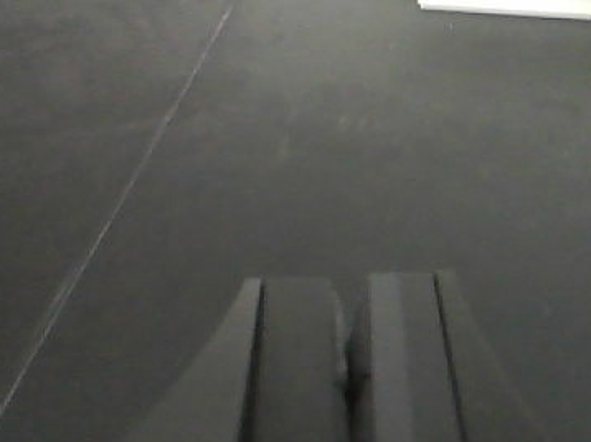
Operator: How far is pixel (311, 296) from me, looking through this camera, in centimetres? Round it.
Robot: Close to 11 centimetres.
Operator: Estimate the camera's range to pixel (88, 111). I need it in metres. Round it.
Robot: 0.46 metres.
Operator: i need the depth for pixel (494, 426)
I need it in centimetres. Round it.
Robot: Around 8 centimetres.
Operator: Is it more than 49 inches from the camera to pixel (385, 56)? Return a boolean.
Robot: false
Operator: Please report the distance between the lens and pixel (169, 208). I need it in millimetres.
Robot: 389 millimetres, roughly.
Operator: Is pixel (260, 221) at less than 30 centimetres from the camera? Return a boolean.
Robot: false
